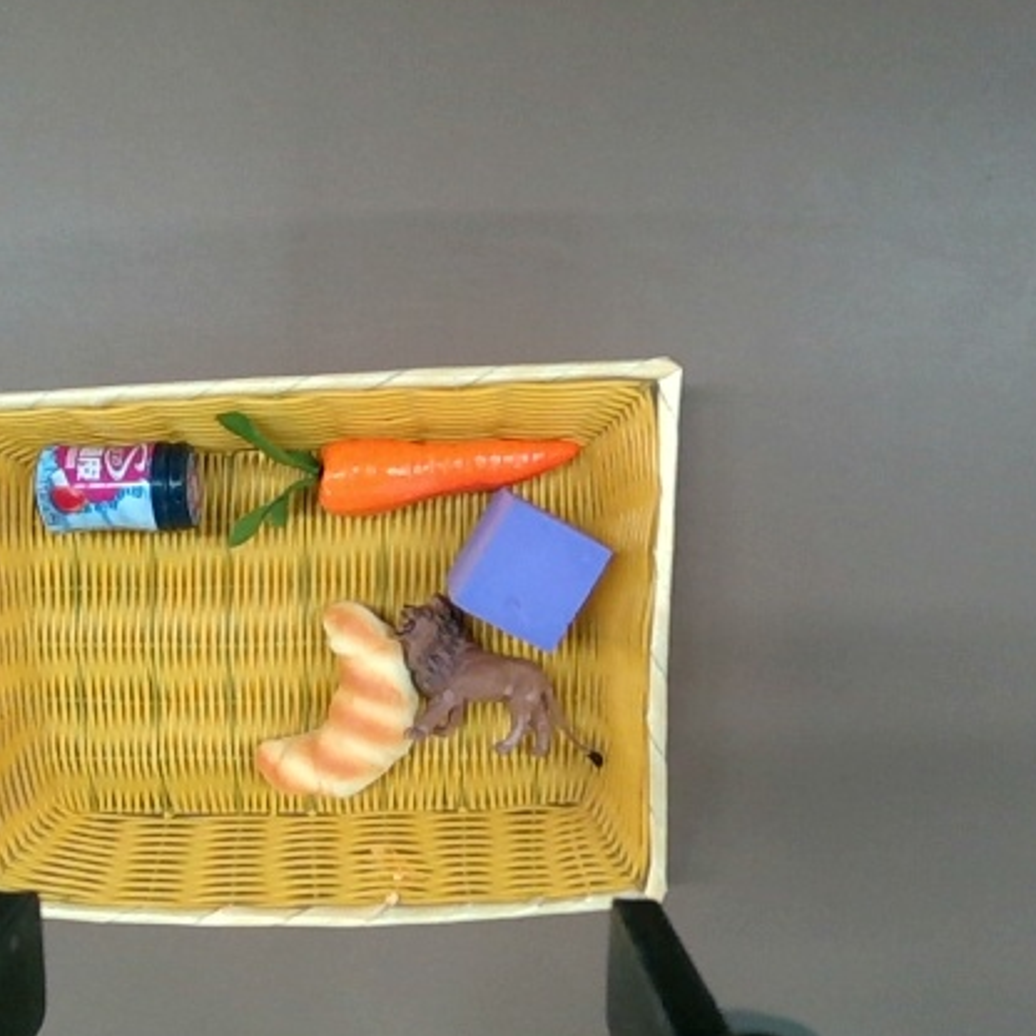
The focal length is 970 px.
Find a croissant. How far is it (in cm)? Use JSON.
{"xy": [357, 745], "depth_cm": 53.4}
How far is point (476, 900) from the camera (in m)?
0.49
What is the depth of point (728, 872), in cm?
57.4
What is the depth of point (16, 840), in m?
0.54
